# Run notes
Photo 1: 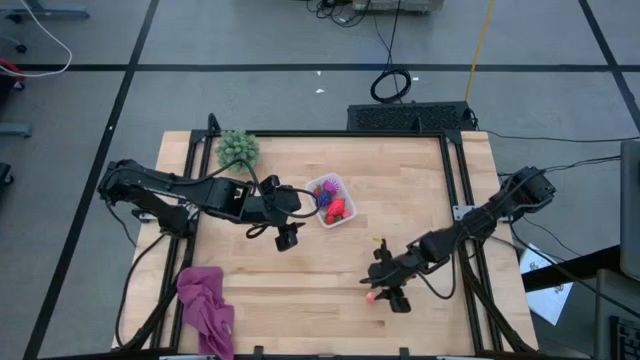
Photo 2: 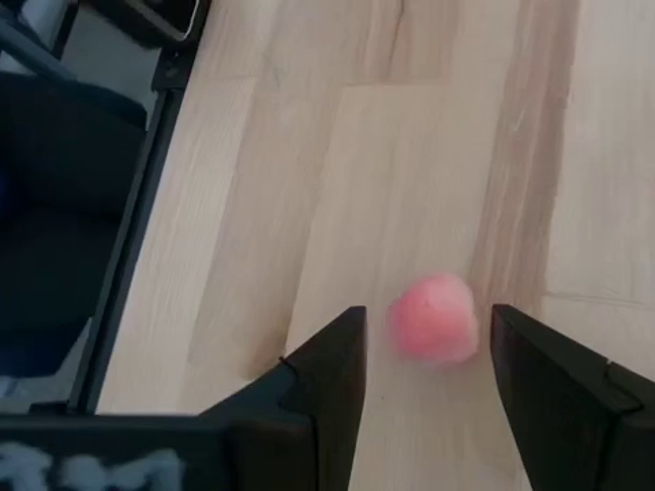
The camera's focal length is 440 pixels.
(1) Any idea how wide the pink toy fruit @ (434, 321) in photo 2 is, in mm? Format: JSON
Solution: {"answer_mm": 31}
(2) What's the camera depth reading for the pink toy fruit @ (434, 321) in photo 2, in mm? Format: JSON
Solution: {"answer_mm": 143}
